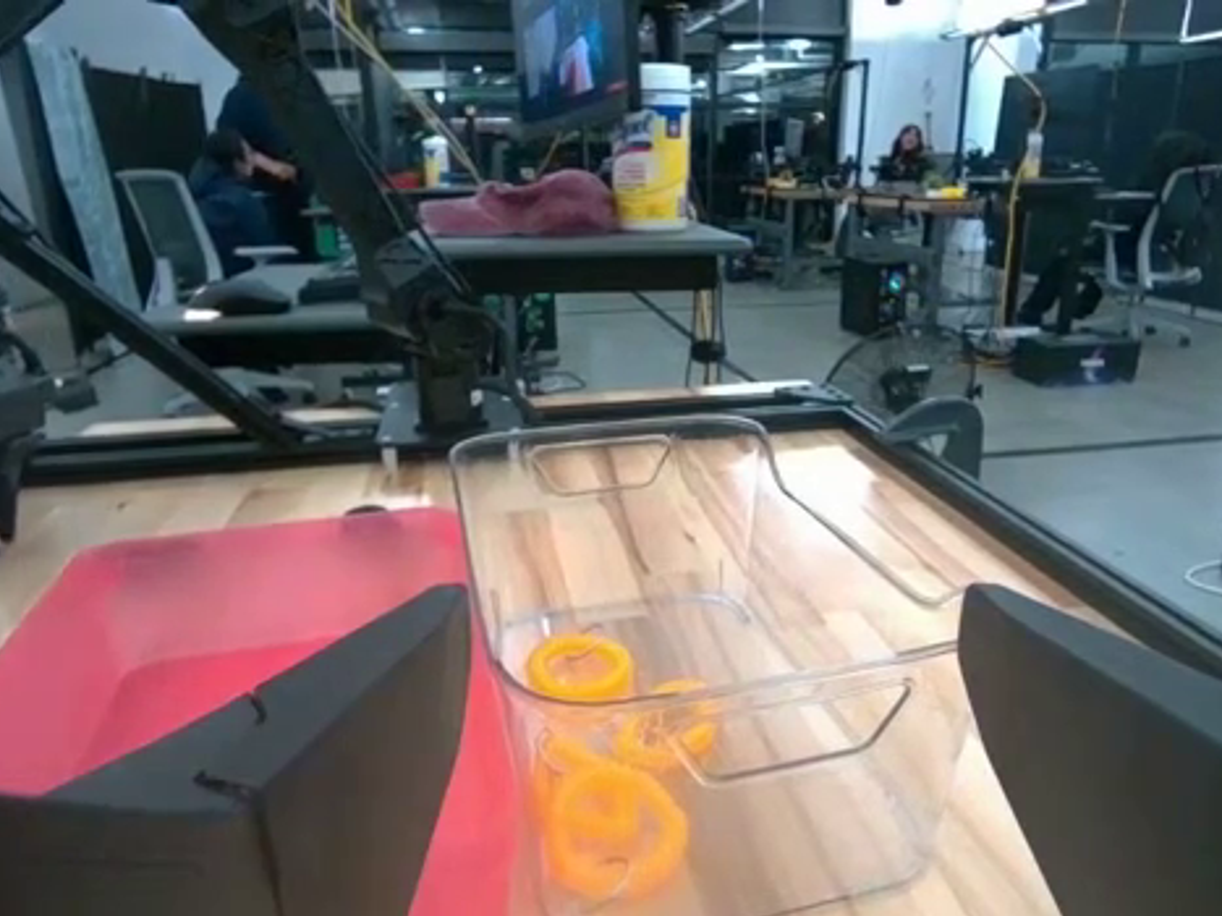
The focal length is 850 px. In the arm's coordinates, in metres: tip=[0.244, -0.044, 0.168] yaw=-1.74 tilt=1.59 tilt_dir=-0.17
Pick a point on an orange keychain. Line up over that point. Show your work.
Orange keychain: pixel (611, 872)
Spot straight below the gripper: below the picture
Error right in the picture ≈ -0.020 m
Error up in the picture ≈ 0.118 m
Picture right, in the arm's axes = (cos(yaw), sin(yaw)) = (cos(-1.74), sin(-1.74)) = (-0.168, -0.986)
Picture up, in the arm's axes = (-sin(yaw), cos(yaw)) = (0.986, -0.168)
Move = error right * picture right + error up * picture up = -0.020 * (-0.168, -0.986) + 0.118 * (0.986, -0.168) = (0.120, 0.000) m
Target = tip + move = (0.244, -0.044) + (0.120, 0.000) = (0.364, -0.044) m
Distance to move = sqrt(0.120^2 + 0.000^2) = 0.120 m
Lined up to begin with (within 0.02 m)? 0.120 >= 0.02, so no
